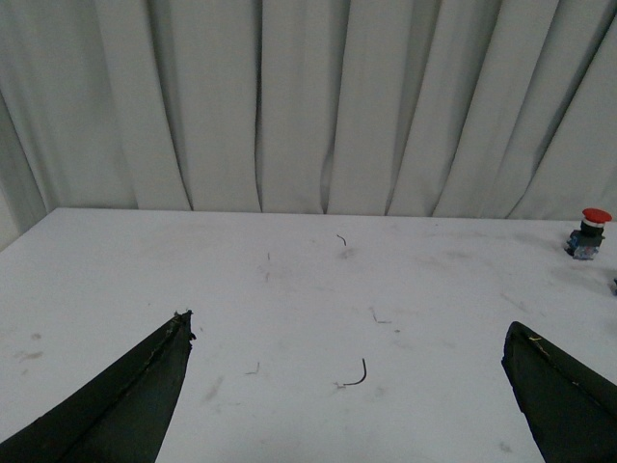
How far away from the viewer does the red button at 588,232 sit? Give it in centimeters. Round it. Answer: 58cm.
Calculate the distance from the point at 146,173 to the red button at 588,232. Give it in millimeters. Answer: 705mm.
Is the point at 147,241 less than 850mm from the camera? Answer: Yes.
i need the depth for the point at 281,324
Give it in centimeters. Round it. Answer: 46cm.
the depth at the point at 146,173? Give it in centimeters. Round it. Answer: 63cm.
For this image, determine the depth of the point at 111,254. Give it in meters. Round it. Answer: 0.57m.
